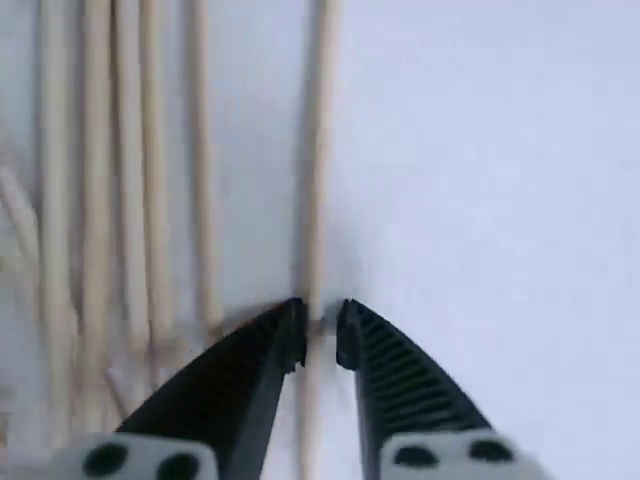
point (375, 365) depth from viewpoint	4.0 in
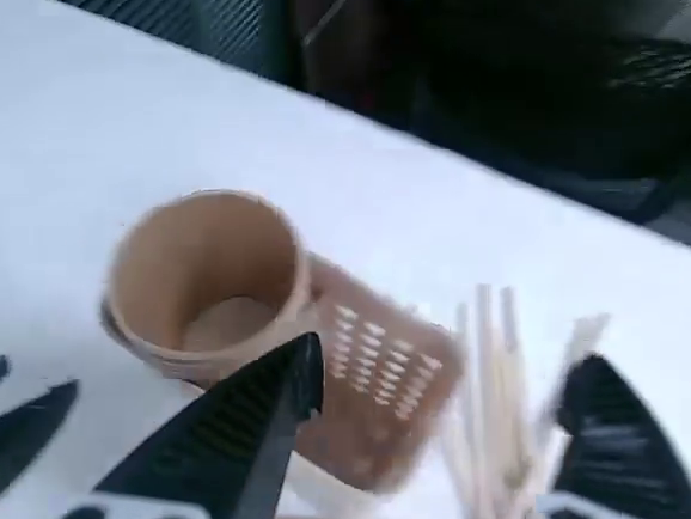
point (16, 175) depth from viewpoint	17.5 in
